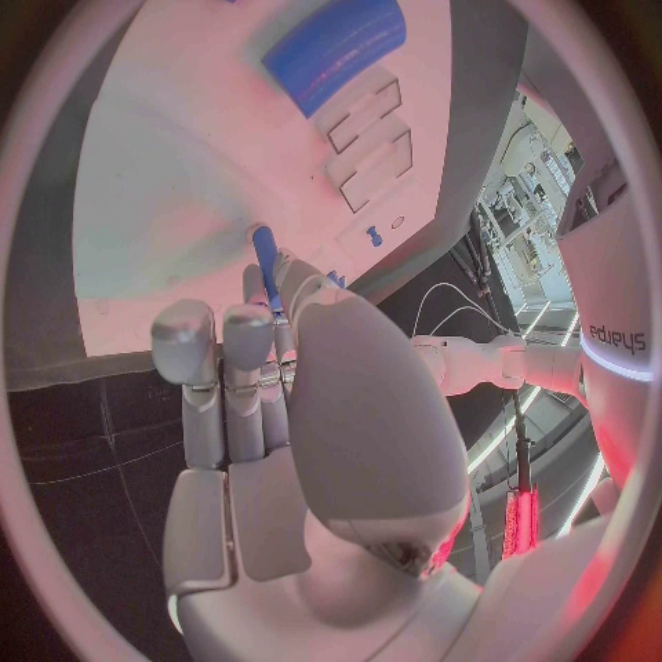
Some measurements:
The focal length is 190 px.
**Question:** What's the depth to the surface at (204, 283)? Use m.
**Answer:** 0.160 m

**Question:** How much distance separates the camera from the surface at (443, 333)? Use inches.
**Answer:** 26.1 in

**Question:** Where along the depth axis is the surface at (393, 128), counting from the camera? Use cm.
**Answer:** 10.0 cm

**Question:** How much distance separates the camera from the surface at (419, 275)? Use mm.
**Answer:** 695 mm

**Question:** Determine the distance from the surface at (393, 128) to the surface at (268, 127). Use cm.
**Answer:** 8.9 cm

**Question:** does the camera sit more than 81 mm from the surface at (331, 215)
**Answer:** Yes

